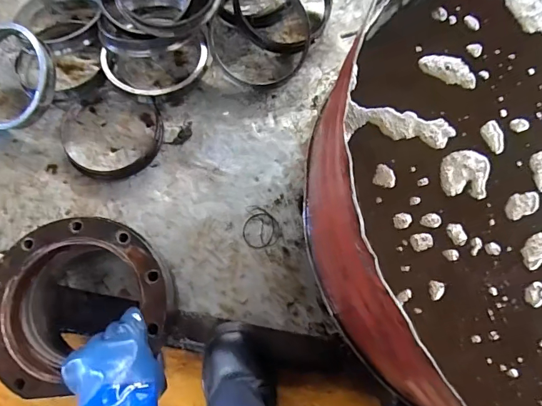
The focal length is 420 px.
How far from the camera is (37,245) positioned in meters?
0.520

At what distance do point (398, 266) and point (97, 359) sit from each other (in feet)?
1.101

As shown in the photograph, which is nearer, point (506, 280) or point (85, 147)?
point (506, 280)

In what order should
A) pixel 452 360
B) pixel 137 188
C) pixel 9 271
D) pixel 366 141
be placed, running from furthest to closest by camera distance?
pixel 137 188
pixel 9 271
pixel 366 141
pixel 452 360

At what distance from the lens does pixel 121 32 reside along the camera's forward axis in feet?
2.361

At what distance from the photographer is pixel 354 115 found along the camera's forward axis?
1.298 ft

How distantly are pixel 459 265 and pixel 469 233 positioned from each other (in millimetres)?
29

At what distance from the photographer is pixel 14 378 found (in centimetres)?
47.8

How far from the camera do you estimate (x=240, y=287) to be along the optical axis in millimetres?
656

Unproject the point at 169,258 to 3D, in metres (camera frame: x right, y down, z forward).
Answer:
(-0.164, 0.089, 0.668)

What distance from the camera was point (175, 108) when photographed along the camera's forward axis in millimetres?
745

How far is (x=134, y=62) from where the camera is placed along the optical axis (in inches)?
30.31

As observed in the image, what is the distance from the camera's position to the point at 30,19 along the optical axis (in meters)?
0.775

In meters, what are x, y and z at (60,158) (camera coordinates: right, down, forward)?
(-0.361, -0.077, 0.703)

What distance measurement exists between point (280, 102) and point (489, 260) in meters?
0.470

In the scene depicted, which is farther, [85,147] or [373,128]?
[85,147]

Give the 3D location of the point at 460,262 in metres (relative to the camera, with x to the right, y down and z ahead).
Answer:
(0.159, 0.050, 0.363)

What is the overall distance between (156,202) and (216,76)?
0.259 meters

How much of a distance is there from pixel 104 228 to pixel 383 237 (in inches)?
13.89

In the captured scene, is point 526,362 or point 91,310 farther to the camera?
point 91,310

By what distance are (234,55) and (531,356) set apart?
63.5cm

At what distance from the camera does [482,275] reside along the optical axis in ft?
1.187

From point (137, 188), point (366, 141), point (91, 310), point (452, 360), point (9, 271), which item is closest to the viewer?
point (452, 360)
